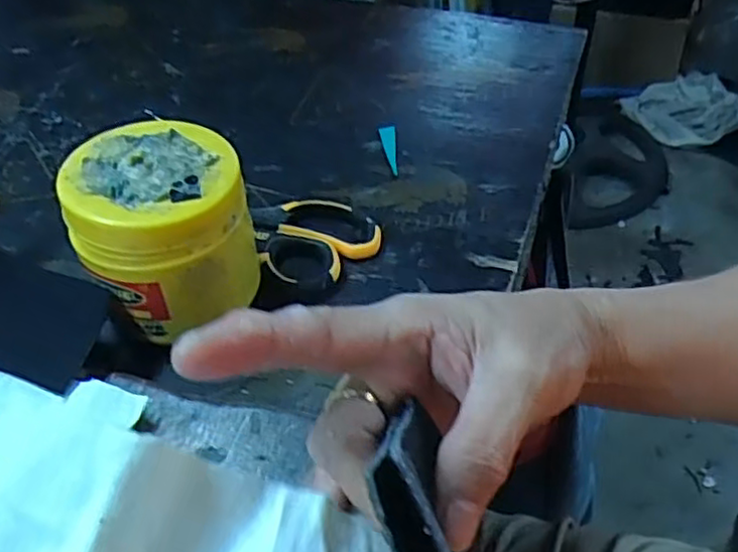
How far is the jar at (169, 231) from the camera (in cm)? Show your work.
Endpoints: (108, 129), (172, 343)
Physical size ≈ 12.6 cm
Apparent size = sqrt((172 - 108)^2 + (343 - 129)^2) = 223 px
Focal length ≈ 710 px
Depth = focal length * physical size / apparent size = 710 * 12.6 / 223 = 40.1 cm
